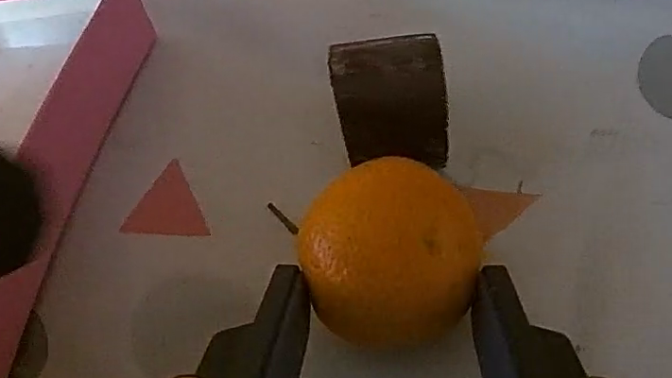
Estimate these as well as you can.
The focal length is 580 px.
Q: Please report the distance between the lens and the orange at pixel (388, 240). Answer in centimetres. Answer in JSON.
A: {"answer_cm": 10.9}
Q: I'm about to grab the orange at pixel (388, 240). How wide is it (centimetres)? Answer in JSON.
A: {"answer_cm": 3.6}
